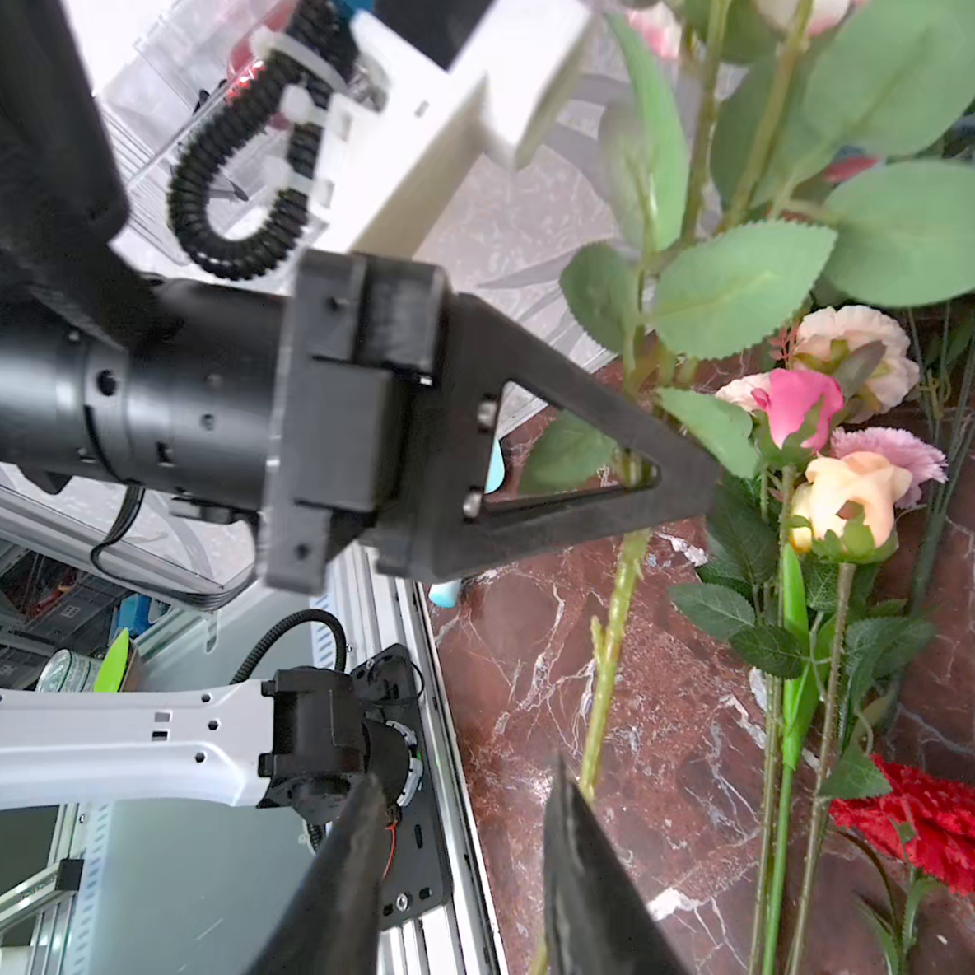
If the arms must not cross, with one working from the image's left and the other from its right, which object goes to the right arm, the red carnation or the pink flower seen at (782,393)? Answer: the red carnation
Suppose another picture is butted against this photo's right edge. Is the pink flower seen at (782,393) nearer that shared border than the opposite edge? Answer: yes
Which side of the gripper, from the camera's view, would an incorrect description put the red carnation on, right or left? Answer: left
